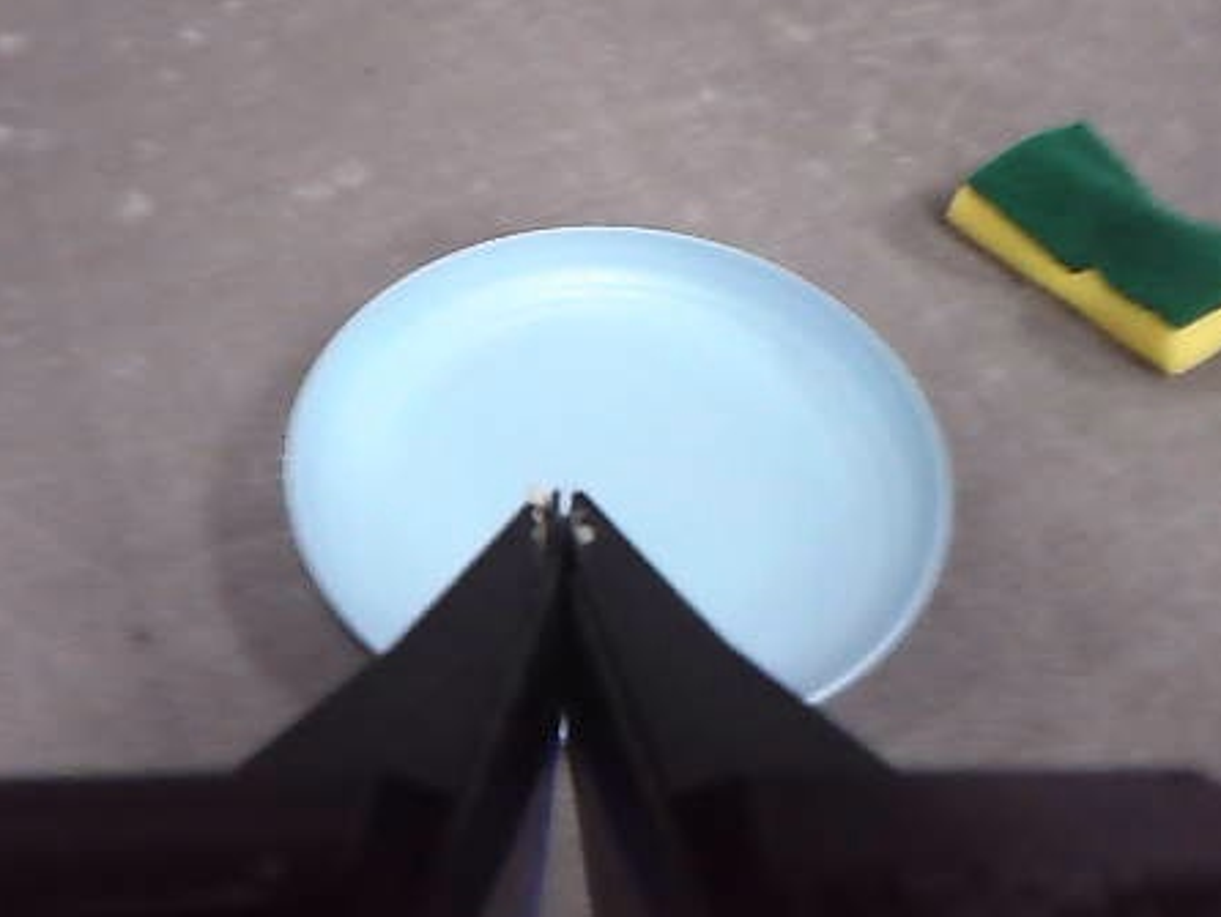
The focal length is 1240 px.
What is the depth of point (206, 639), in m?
0.360
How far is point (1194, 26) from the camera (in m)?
0.627
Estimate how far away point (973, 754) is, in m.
0.343
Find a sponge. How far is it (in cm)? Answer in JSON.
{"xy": [1121, 244], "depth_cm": 45.2}
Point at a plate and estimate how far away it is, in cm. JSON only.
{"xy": [620, 450], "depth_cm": 41.0}
